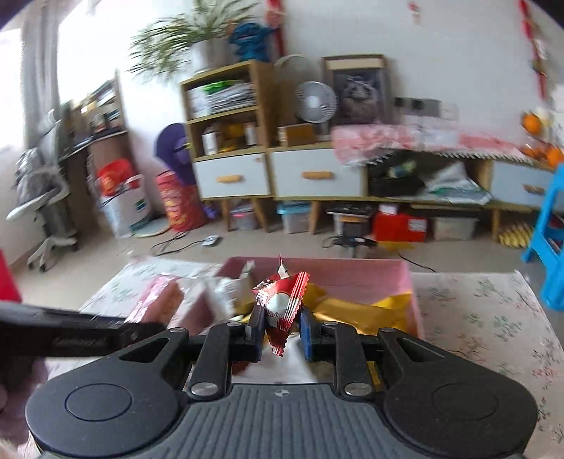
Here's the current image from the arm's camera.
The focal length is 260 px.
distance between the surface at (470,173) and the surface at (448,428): 1184 mm
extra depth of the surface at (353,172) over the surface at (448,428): 919 mm
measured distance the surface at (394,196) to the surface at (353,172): 186 mm
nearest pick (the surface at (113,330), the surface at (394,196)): the surface at (113,330)
